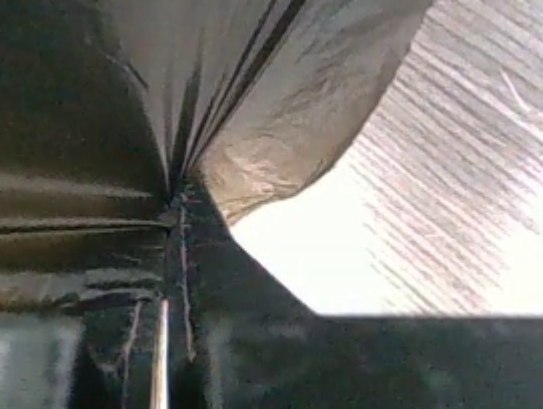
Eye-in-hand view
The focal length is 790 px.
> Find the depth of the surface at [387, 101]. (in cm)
That's 22.4 cm.
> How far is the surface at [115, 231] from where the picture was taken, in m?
Roughly 0.112 m from the viewpoint.
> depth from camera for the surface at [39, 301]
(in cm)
8.7 cm.
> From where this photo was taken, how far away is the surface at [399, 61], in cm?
It's 22.0 cm away.
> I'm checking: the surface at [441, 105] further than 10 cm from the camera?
Yes.
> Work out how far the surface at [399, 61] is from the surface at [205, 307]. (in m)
roughly 0.149 m
